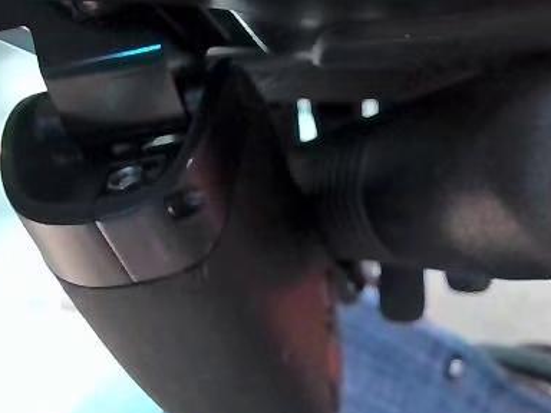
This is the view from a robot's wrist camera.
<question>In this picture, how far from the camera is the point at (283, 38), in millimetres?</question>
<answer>The point at (283, 38) sits about 67 mm away.</answer>
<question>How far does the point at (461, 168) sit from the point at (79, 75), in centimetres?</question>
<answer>About 6.0 cm.</answer>
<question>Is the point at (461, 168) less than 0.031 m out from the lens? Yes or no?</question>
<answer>No</answer>
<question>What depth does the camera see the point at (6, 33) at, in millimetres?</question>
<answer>The point at (6, 33) sits about 74 mm away.</answer>
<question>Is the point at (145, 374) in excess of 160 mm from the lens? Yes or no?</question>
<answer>No</answer>
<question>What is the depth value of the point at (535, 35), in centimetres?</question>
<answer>Estimated at 5.8 cm.</answer>
